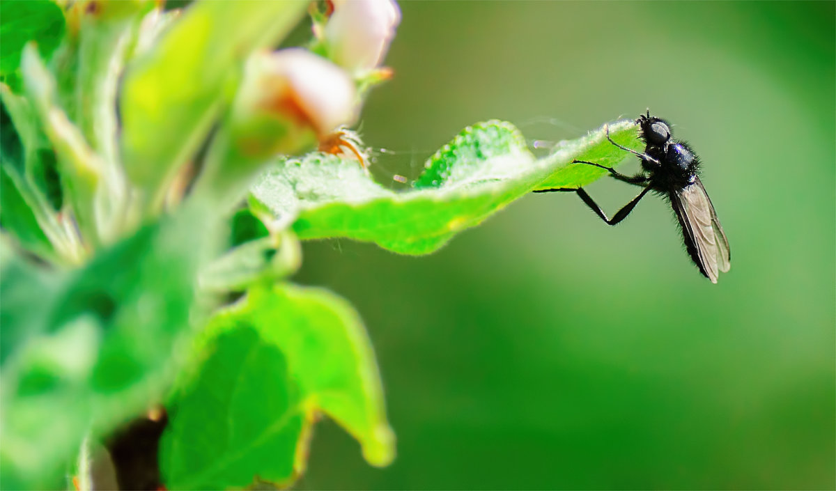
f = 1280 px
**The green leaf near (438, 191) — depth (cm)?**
8.3 cm.

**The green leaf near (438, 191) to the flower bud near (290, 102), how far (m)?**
0.015 m.

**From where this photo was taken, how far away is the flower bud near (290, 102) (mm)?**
71 mm.

